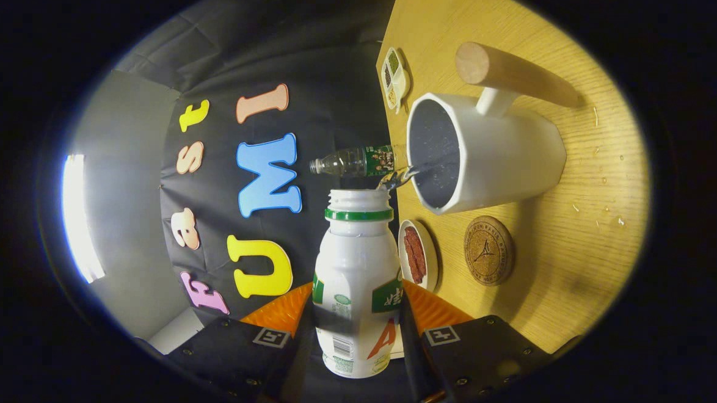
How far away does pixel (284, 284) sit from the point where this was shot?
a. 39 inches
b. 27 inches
b.

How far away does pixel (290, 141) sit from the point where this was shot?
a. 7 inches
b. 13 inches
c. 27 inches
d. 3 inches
c.

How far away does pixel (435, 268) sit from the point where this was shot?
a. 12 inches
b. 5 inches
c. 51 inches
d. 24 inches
a.

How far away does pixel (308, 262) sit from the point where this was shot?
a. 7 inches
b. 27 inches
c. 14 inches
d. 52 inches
b.

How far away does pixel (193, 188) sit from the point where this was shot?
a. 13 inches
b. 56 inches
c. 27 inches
c.

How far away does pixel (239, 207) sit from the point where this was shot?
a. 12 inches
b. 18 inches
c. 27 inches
c.

